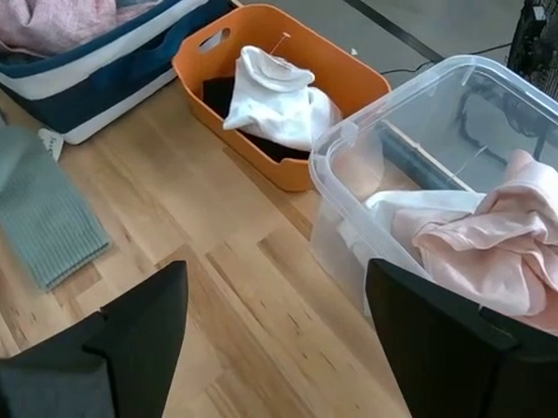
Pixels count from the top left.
In the pointing direction, the distance still to close between the jaws and the coral pink cloth at (520, 251) is 9.3 cm.
The camera is separated from the white cloth at (274, 99) by 38.5 cm.
Measured sideways from the fingers, the position of the coral pink cloth at (520, 251) is 14.3 cm right.
